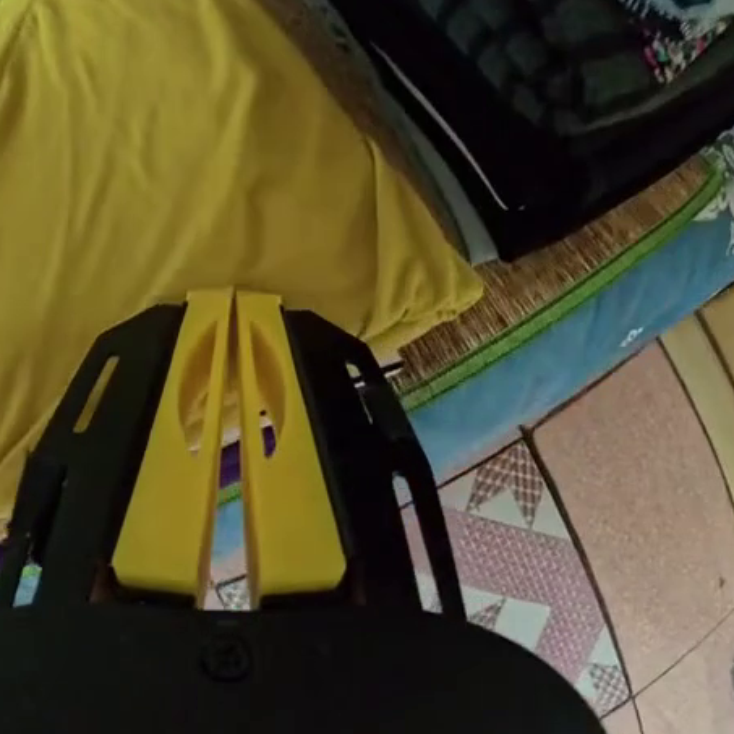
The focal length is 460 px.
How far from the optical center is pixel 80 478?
0.212 feet

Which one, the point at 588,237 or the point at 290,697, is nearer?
the point at 290,697

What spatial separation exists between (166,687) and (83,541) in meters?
0.027

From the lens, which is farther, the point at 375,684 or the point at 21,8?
the point at 21,8

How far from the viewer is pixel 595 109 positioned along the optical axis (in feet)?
0.579

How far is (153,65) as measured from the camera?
19.4 centimetres

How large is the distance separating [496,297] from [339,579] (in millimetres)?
271

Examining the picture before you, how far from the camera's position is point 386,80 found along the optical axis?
0.267m

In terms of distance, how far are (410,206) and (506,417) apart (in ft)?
0.666

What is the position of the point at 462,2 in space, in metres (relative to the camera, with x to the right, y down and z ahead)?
(0.057, -0.164, 0.173)

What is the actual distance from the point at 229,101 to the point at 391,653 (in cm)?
22.6

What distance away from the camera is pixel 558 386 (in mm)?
351

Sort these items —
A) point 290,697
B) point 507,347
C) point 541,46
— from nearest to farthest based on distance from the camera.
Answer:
point 290,697
point 541,46
point 507,347

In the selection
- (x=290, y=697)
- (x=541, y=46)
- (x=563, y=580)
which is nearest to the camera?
(x=290, y=697)

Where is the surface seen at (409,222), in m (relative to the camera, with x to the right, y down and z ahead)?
(0.020, -0.062, 0.198)

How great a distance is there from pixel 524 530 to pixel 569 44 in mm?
797

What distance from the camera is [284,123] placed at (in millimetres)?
197

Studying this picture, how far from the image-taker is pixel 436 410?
0.310 m

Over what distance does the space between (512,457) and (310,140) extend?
74.7 cm

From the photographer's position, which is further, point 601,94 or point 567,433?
point 567,433

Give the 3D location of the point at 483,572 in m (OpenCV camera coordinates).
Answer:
(0.222, 0.365, 0.795)

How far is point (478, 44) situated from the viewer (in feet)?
0.611

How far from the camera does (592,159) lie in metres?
0.247
